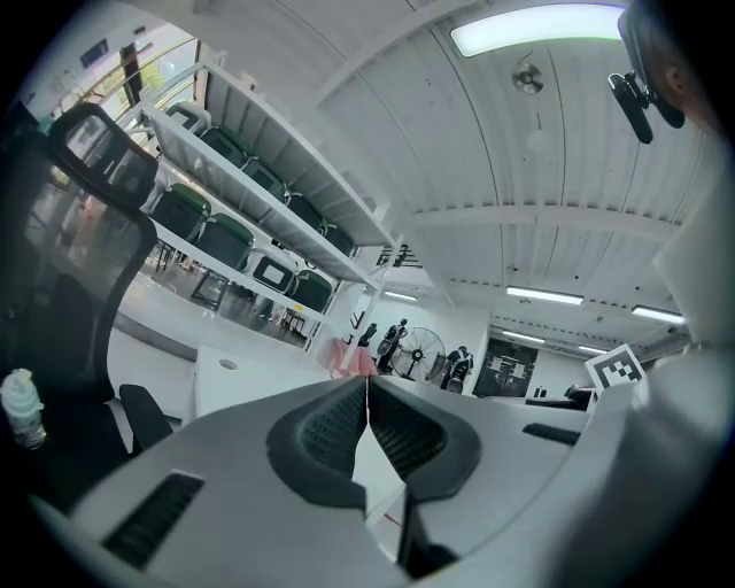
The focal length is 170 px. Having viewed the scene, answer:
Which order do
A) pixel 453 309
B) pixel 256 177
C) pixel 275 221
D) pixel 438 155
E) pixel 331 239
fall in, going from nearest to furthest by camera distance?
pixel 256 177
pixel 275 221
pixel 331 239
pixel 438 155
pixel 453 309

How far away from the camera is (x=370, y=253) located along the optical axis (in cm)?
214.2

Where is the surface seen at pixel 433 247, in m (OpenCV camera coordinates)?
(1.248, -0.829, 3.170)

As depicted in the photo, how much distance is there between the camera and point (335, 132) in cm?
149.2

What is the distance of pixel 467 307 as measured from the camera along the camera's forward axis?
15.370 feet

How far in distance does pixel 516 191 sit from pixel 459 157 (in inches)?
28.91

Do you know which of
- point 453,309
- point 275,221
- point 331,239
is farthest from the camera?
point 453,309

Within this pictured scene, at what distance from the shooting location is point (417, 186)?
2.070m

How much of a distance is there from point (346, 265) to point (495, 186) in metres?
1.896

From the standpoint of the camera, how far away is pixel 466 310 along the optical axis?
4.666 meters

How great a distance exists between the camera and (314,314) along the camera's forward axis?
111.5 centimetres

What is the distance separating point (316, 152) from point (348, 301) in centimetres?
146.5

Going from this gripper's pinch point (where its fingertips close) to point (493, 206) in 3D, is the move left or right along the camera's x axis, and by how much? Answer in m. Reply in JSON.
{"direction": "right", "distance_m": 1.540}

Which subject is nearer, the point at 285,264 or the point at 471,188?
the point at 285,264

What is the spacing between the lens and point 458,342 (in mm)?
4440

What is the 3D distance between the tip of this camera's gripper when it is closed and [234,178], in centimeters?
105.9

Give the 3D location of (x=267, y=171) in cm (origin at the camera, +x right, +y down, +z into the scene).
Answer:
(-61.1, -71.9, 84.2)

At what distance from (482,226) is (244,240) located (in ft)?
9.006

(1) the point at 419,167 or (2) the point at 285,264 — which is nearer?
(2) the point at 285,264

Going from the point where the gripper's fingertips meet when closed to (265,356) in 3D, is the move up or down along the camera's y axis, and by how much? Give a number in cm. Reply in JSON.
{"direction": "down", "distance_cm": 41.9}

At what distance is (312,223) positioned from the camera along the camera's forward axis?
3.767ft

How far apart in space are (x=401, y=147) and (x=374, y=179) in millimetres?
507

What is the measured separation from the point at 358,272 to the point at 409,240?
1722 millimetres

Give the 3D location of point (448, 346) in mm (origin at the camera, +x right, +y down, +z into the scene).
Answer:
(2264, 1576, 4547)

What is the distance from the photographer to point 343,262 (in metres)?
1.231

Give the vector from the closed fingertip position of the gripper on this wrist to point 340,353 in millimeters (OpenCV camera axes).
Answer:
(-305, 615, 1674)
